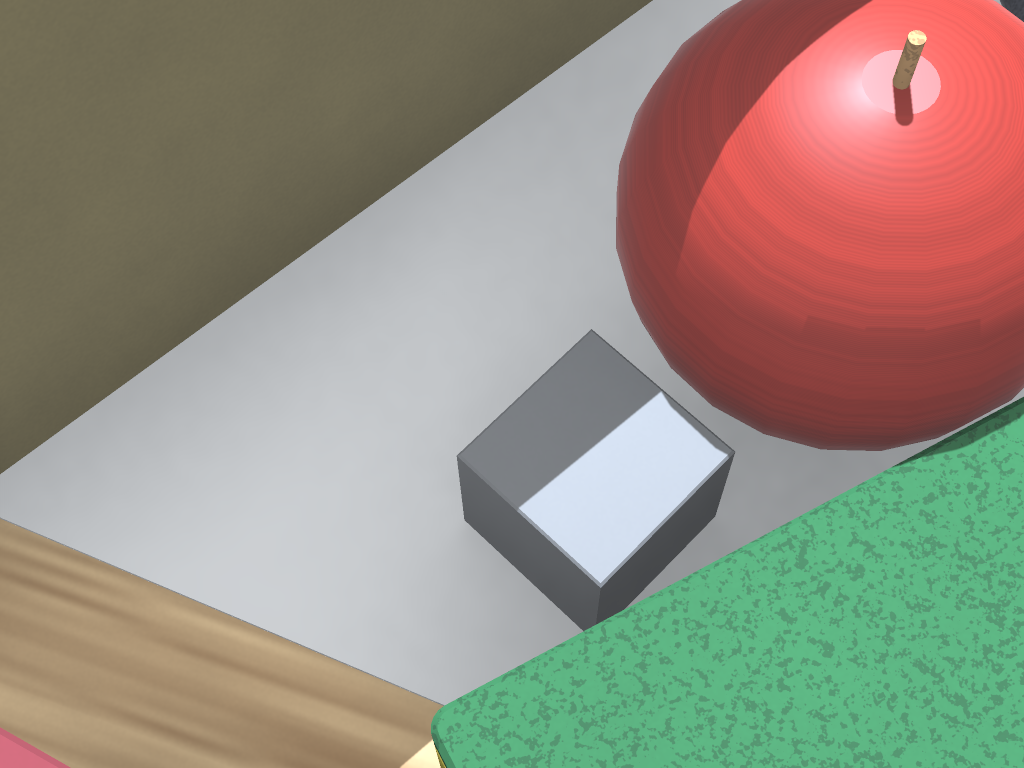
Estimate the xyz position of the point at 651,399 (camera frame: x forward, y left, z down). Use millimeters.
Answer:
(246, -22, 2)

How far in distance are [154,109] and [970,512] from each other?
0.441 feet

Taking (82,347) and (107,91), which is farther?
(82,347)

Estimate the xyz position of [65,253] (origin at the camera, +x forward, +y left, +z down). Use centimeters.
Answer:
(24.1, 6.9, -2.0)

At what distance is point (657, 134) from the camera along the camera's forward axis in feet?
0.781

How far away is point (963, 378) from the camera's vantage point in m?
0.229

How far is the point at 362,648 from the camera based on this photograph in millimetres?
261

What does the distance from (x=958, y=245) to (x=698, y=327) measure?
0.040 metres

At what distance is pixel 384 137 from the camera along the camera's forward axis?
0.282m

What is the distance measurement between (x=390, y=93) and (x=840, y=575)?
0.114 m

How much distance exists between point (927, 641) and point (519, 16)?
0.438 ft

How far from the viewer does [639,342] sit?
284mm

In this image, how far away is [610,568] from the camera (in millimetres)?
235

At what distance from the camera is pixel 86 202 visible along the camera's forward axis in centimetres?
23.6

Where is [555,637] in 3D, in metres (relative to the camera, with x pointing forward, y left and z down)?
(0.262, -0.007, 0.042)

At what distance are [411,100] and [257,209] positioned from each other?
3.4 centimetres

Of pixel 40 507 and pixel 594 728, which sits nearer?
pixel 594 728

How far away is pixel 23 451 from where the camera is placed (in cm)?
27.5

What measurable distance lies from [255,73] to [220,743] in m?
0.108

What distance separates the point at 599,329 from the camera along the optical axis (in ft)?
0.937
